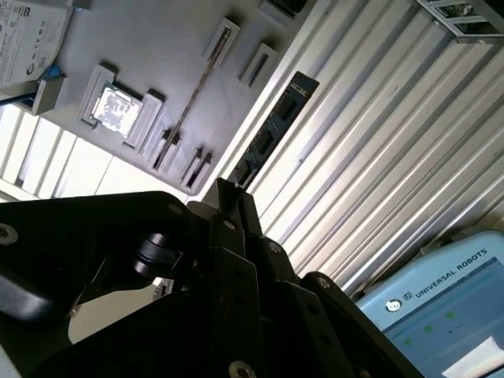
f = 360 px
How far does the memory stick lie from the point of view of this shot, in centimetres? Roughly 15 centimeters.
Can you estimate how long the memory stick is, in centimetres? 5 centimeters or so.
